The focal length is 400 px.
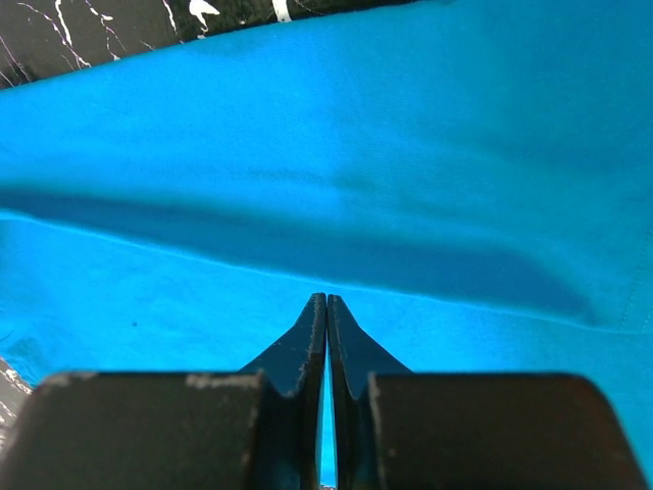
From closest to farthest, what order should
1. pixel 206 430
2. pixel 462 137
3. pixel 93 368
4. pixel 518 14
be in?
pixel 206 430, pixel 518 14, pixel 462 137, pixel 93 368

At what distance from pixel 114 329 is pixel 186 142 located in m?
0.206

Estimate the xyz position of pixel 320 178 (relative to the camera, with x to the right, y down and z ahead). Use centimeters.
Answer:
(-0.4, -3.2, 18.1)

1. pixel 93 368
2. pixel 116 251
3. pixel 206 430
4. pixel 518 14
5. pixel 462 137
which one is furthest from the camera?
pixel 93 368

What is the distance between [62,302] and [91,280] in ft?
0.208

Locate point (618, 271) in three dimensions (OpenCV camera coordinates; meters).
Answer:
(0.113, 0.008, 0.156)

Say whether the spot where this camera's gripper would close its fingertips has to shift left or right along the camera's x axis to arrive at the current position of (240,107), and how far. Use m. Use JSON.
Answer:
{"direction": "left", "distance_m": 0.038}

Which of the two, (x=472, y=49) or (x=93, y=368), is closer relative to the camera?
(x=472, y=49)

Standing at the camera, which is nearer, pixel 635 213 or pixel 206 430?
pixel 206 430

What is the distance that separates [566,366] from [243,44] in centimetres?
20.5

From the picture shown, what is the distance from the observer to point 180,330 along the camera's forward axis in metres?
0.292

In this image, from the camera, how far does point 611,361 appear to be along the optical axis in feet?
0.587

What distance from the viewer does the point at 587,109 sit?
131 millimetres

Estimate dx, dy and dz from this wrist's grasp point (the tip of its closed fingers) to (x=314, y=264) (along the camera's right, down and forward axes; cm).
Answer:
(-0.7, -1.1, 6.2)

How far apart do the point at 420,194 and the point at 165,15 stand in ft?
0.430

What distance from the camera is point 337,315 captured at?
11.7 cm

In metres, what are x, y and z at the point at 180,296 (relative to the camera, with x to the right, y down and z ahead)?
(-0.102, 0.032, 0.269)

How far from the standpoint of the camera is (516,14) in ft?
0.407

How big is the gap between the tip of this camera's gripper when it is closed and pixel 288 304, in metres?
0.091

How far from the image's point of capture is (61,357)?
39.2 cm

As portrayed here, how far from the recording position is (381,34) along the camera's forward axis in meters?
0.141

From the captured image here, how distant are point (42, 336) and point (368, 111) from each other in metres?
0.395

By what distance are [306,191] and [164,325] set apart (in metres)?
0.177

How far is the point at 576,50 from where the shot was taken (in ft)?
0.405

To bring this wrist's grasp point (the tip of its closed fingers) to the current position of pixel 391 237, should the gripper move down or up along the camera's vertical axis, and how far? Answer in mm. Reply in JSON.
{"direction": "up", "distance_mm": 25}

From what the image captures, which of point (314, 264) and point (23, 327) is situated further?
point (23, 327)

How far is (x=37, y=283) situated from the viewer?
1.076 feet
